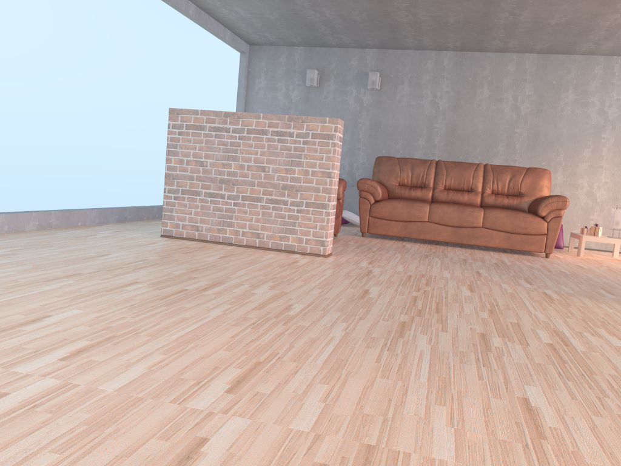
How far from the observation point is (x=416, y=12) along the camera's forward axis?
5791 mm

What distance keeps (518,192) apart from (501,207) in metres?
0.28

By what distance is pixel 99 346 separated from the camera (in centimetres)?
170

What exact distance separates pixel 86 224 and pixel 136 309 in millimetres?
2935

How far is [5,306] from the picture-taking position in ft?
6.70

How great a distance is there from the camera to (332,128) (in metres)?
4.04

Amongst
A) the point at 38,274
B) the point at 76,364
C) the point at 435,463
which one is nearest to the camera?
the point at 435,463

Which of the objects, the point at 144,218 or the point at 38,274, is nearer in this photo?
the point at 38,274

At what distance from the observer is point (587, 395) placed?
1652 mm

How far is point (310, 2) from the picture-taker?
5768mm

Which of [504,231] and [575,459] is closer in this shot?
[575,459]

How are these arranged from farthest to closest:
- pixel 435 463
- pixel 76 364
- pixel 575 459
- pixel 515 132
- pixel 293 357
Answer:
pixel 515 132 > pixel 293 357 > pixel 76 364 > pixel 575 459 > pixel 435 463

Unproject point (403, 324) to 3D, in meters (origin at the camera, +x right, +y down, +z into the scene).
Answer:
(0.40, 0.39, 2.31)

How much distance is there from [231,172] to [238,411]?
3.11 metres

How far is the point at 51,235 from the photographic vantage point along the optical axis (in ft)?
13.0

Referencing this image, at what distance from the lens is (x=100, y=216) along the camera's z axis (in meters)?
4.97

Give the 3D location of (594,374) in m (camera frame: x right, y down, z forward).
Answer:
(0.99, 0.49, 1.87)

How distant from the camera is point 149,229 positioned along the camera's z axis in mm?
4898

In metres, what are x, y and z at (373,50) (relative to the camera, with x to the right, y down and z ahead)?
(0.88, -2.55, 7.51)

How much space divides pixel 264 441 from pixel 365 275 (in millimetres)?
2337

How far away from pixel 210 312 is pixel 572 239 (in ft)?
18.2

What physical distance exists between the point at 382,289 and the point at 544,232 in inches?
124

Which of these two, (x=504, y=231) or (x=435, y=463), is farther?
(x=504, y=231)
